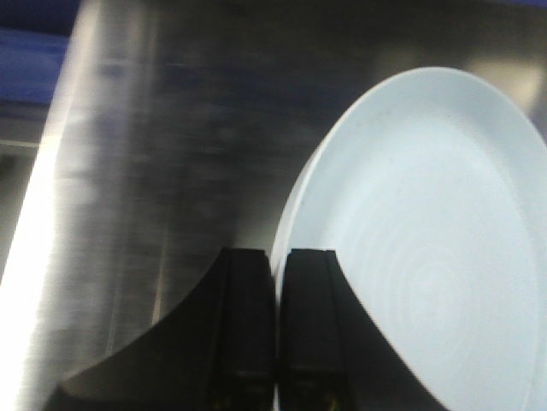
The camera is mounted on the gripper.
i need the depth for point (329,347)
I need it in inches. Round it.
Along the camera's viewing axis, point (329,347) is 3 inches out.
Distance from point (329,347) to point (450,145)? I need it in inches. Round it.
As the crow flies, point (450,145) to point (329,347) is 5 inches.
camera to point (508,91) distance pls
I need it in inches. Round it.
In this image, the depth of point (508,91) is roughly 11 inches.
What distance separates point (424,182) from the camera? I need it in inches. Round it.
In camera coordinates, point (424,182) has a depth of 7 inches.
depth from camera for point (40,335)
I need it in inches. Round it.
Seen from the camera, point (40,335) lies at a depth of 8 inches.
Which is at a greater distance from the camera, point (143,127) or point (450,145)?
Depth comparison of point (143,127) and point (450,145): the farther is point (143,127).
